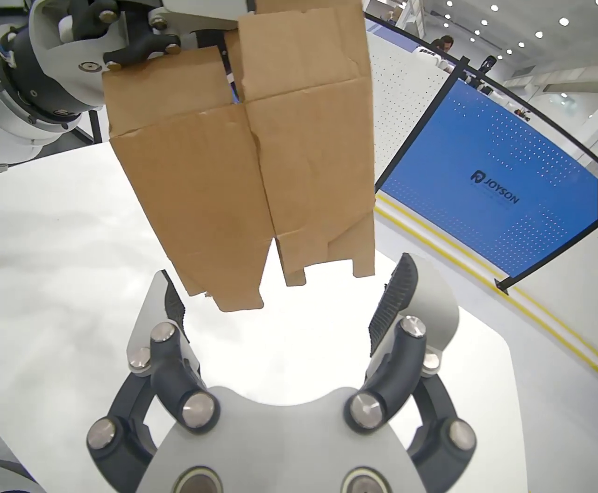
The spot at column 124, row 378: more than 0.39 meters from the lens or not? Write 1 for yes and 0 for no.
0
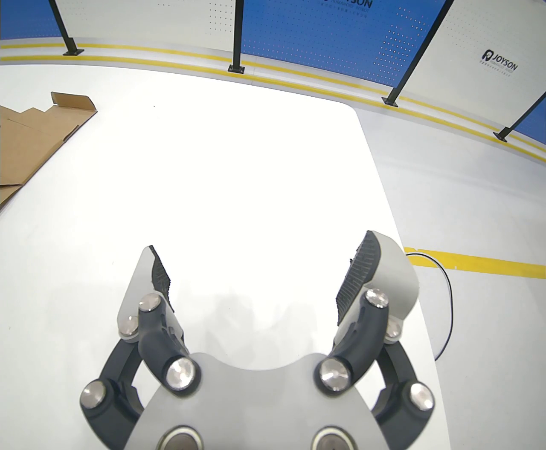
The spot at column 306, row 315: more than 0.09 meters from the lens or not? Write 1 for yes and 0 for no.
1
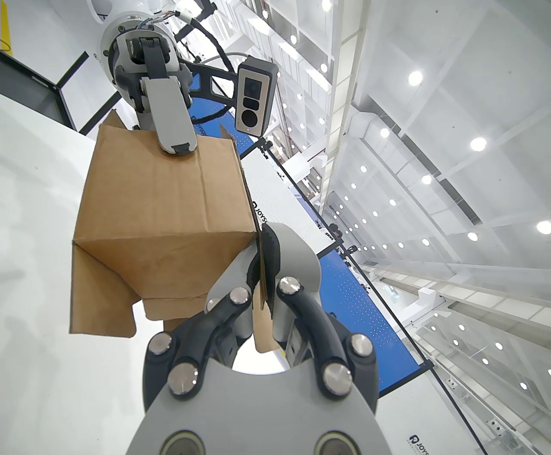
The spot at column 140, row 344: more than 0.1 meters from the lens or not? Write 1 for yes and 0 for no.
1
